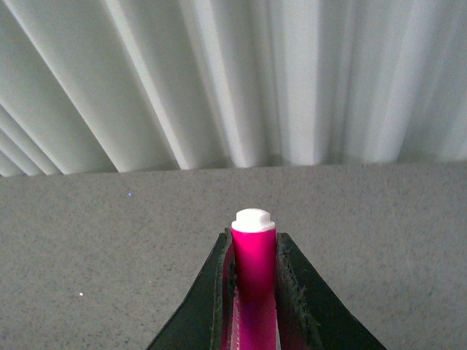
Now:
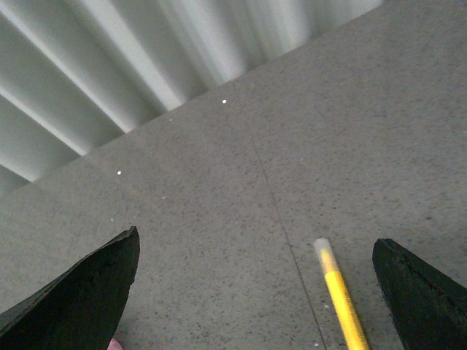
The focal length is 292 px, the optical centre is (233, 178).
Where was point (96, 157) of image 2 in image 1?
[207, 189]
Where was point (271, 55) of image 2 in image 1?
[430, 155]
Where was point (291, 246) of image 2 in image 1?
out of view
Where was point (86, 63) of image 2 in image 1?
[247, 98]
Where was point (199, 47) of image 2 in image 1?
[363, 123]
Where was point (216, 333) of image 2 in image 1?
out of view
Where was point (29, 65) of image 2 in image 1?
[187, 78]
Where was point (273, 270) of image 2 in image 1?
out of view
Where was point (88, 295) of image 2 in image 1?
on the gripper
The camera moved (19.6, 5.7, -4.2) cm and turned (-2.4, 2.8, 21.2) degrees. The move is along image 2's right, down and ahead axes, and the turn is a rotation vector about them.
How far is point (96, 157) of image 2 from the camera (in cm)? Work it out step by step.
Match in image 1: (207, 189)
Lens distortion: small
With the camera's turn undone = (207, 189) rotated by (2.4, -2.8, -21.2) degrees = (196, 188)
Shift in x = 196 - 96 = 100 px
Pixels from centre = 196 - 233 = -37 px
Depth = (focal length * move right - pixels from centre * move ahead) / shift = (292 * 19.6 - (-37) * (-4.2)) / 100 = (5723.2 - 155.4) / 100 = 5567.8 / 100 = 55.7 cm
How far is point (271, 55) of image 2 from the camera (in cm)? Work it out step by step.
Match in image 1: (430, 155)
Lens distortion: small
With the camera's turn undone = (430, 155) rotated by (2.4, -2.8, -21.2) degrees = (389, 78)
Shift in x = 389 - 271 = 118 px
Pixels from centre = 389 - 233 = 156 px
Depth = (focal length * move right - pixels from centre * move ahead) / shift = (292 * 19.6 - 156 * (-4.2)) / 118 = (5723.2 - (-655.2)) / 118 = 6378.4 / 118 = 54.1 cm
